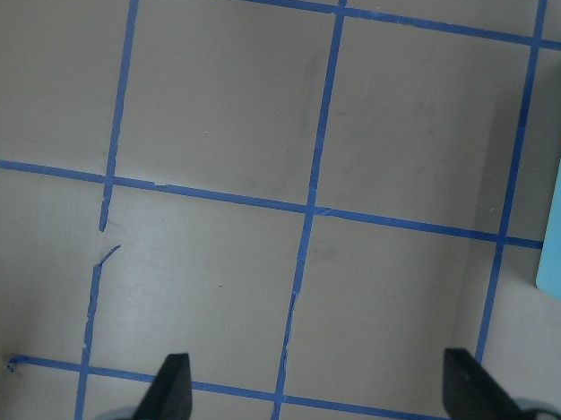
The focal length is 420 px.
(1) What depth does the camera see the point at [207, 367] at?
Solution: About 522 millimeters.
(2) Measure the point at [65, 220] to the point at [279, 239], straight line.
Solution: About 262 millimeters.
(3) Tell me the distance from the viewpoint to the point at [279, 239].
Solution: About 511 millimeters.
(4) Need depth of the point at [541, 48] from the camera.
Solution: About 494 millimeters.
